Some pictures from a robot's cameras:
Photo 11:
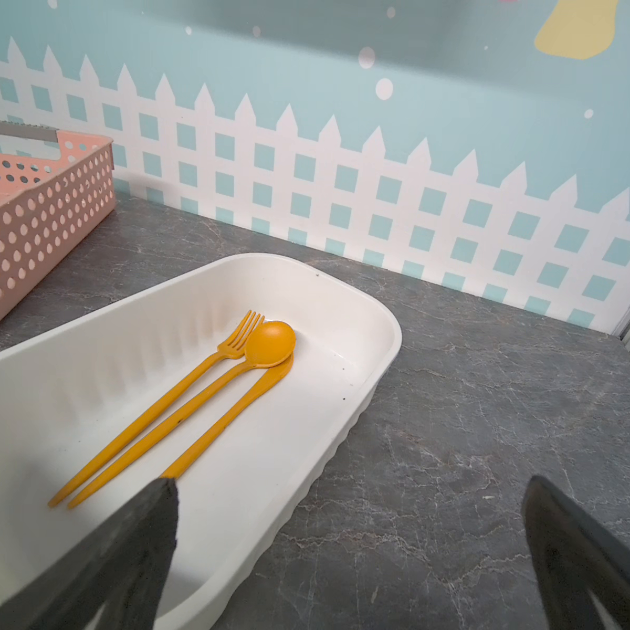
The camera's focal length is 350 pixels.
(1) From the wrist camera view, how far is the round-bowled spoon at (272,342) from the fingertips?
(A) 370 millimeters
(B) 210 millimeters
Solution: B
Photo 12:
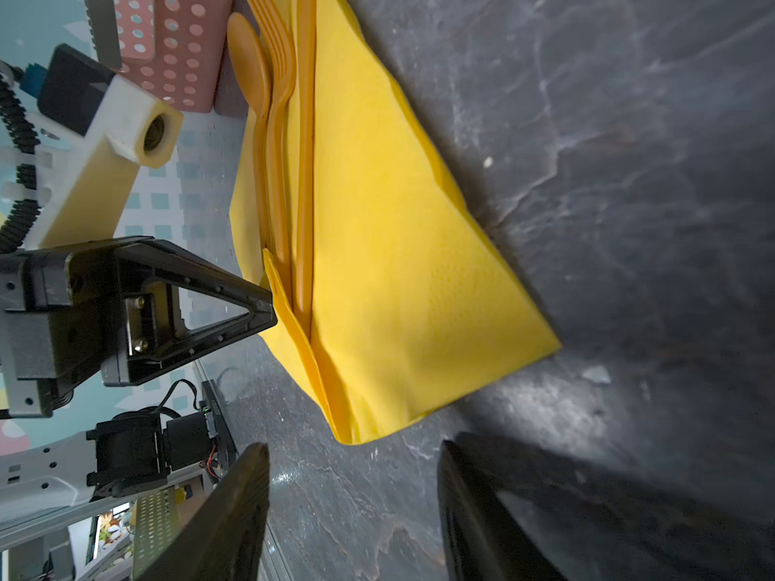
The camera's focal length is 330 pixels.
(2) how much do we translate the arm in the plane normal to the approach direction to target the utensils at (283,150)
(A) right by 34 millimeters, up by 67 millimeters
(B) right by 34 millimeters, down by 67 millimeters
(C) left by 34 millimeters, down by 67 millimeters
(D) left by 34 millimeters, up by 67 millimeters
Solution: D
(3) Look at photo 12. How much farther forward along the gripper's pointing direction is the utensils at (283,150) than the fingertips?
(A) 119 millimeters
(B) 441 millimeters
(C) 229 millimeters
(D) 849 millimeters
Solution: A
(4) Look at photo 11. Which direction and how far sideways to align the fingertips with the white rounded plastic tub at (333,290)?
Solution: Left by 10 millimeters.
